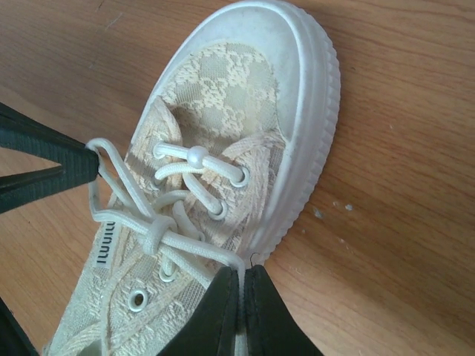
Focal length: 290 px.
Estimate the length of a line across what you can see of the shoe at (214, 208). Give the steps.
True size ≈ 8.8 cm
Opposite edges: (127, 152), (275, 248)
Apparent size = √((275 - 127)² + (248 - 152)²) = 176 px
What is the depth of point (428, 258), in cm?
12.8
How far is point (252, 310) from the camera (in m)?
0.071
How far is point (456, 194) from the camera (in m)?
0.128
